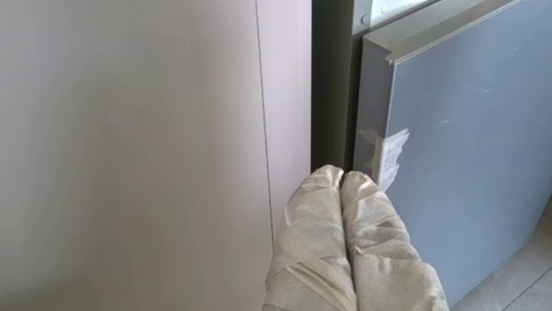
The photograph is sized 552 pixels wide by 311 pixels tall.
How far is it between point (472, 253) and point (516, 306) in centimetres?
28.3

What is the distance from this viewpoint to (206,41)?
50.8 cm

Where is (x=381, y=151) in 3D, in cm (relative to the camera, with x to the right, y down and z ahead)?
(12.1, -0.4, 64.0)

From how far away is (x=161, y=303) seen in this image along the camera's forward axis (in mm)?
668

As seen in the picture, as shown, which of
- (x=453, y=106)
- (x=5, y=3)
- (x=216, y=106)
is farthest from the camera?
(x=453, y=106)

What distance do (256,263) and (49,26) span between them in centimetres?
44.1

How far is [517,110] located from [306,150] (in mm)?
344

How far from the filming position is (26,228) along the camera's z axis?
0.487 meters

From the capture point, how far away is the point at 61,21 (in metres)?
0.414

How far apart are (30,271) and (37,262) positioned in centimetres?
1.1

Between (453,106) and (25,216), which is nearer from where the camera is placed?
(25,216)

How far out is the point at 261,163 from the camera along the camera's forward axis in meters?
0.649

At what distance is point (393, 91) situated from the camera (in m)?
0.588

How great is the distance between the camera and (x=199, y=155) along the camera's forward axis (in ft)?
1.890

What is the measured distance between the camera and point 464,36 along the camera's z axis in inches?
24.37

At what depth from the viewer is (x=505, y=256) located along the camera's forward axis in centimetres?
123.0

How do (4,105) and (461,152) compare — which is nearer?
(4,105)

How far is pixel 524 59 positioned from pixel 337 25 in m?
0.296

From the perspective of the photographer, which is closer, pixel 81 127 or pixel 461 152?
pixel 81 127

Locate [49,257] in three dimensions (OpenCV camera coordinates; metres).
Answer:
(-0.214, 0.097, 0.519)

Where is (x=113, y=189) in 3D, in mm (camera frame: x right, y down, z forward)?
(-155, 33, 528)

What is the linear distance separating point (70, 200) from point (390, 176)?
36.9cm

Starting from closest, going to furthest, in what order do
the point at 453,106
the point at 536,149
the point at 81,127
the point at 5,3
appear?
the point at 5,3 < the point at 81,127 < the point at 453,106 < the point at 536,149
